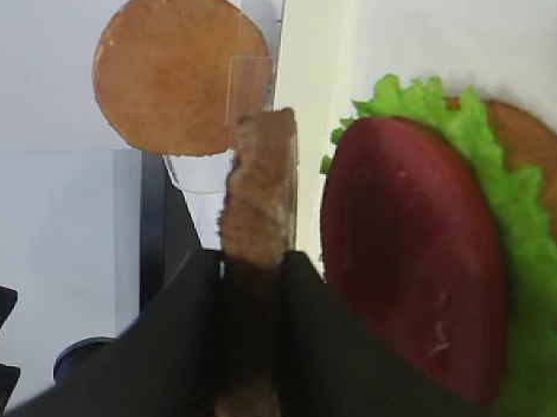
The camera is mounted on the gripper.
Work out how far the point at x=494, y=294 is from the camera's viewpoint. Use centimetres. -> 12.7 centimetres
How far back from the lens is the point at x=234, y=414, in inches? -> 4.2 inches
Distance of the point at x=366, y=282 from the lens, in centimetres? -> 17.5 centimetres
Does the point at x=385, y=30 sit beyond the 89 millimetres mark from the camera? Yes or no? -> yes
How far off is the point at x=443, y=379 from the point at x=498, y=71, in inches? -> 3.2 inches
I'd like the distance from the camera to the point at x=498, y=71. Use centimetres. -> 15.6 centimetres
